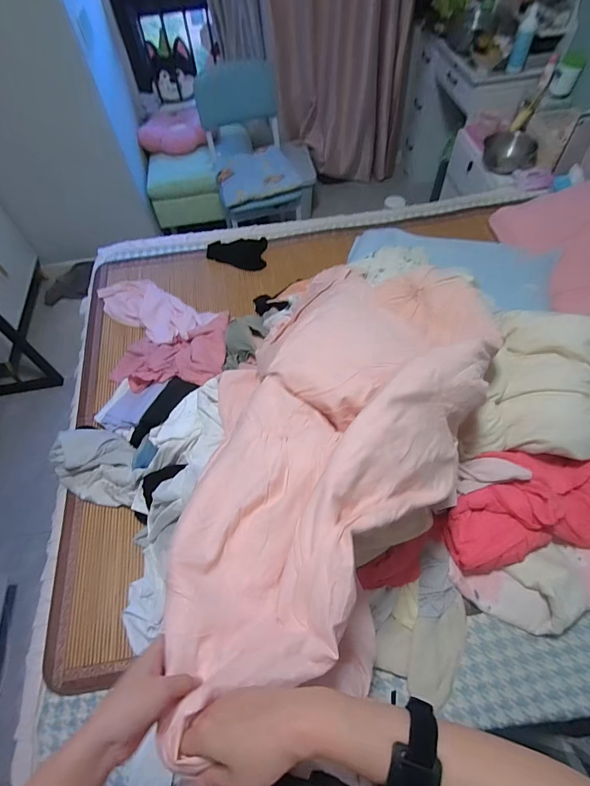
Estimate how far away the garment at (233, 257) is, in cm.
152.8
